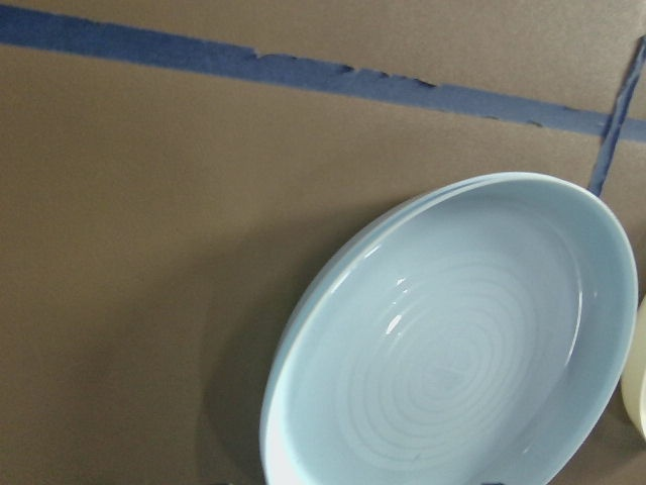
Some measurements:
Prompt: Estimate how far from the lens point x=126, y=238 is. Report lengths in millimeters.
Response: 168 mm

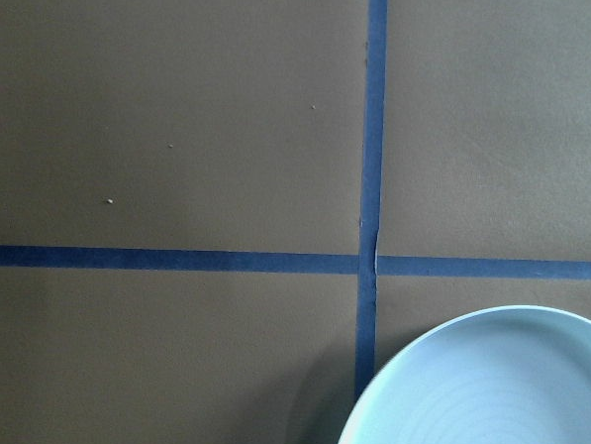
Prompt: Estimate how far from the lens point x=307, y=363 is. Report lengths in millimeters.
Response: 236 mm

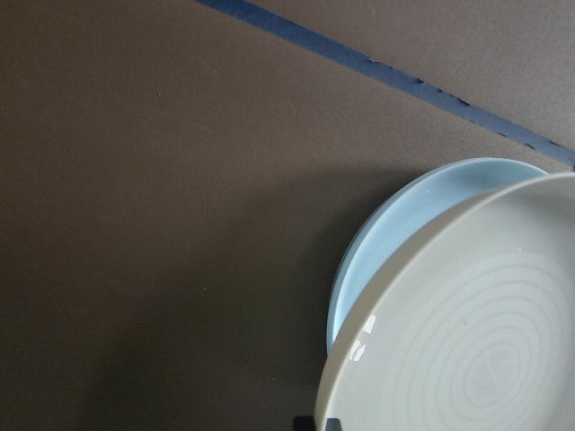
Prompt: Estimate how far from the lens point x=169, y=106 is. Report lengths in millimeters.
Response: 198 mm

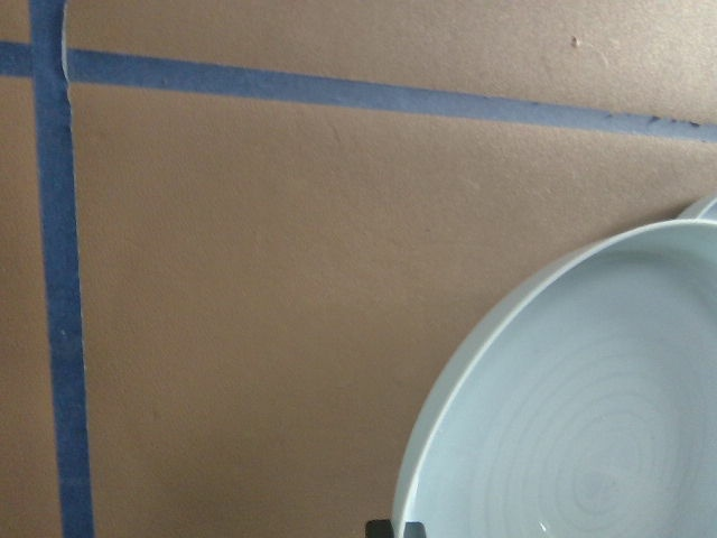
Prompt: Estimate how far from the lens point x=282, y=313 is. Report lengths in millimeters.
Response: 214 mm

